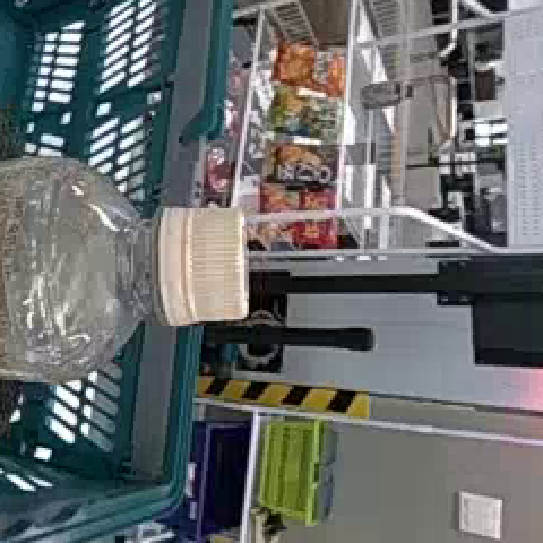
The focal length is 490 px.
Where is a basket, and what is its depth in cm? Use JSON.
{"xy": [297, 442], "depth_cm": 169.9}
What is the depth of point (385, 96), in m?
1.317
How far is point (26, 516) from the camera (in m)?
0.231
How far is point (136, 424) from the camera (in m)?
0.335
